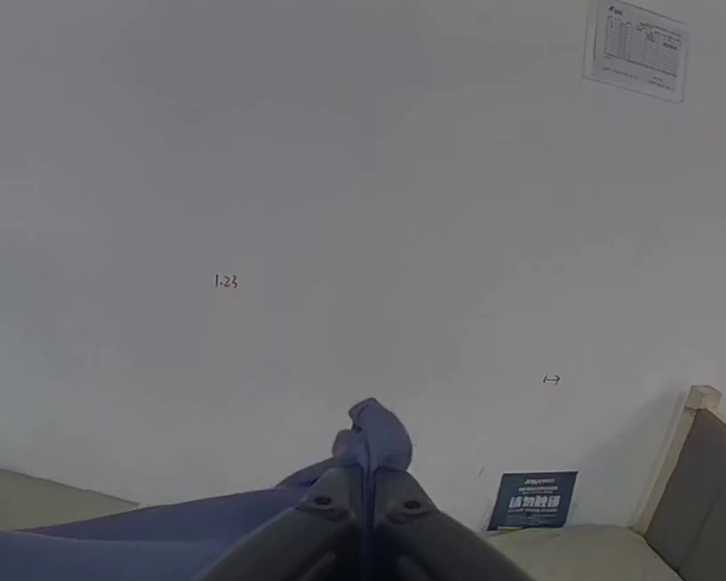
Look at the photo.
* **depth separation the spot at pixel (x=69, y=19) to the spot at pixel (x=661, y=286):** 7.3 in
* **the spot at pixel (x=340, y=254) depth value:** 32.6 in
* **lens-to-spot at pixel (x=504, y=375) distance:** 35.6 in
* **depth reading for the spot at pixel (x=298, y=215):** 31.8 in
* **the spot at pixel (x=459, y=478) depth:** 37.7 in
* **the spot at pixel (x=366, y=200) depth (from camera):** 31.8 in
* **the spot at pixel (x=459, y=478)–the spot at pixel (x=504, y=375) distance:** 9.3 in
